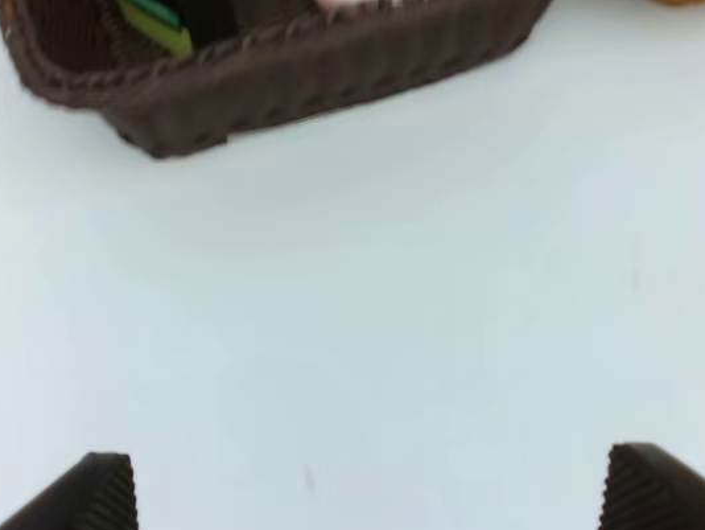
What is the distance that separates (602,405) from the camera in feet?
1.321

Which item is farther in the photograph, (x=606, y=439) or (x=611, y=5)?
(x=611, y=5)

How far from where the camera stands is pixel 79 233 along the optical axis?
1.474 feet

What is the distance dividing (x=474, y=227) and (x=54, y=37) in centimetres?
24.1

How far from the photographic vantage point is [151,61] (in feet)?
1.601

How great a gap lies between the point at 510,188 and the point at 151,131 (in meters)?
0.199

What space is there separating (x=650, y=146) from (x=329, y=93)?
0.185 m

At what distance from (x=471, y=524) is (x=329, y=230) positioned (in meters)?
0.170

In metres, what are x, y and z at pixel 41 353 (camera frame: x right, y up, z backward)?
(-0.163, -0.046, -0.420)

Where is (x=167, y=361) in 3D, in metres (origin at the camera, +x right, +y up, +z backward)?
(-0.096, -0.050, -0.417)

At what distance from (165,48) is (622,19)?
0.280m

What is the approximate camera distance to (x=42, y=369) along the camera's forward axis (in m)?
0.416

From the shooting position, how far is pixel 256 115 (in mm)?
444

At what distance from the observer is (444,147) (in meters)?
0.467

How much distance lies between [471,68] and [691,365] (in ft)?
0.680

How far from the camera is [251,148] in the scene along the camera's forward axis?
0.470 meters

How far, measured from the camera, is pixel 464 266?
1.429ft

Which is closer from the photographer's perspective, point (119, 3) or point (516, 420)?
point (516, 420)

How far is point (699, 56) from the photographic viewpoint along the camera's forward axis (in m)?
0.489

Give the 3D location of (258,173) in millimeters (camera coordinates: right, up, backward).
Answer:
(-55, 53, -463)
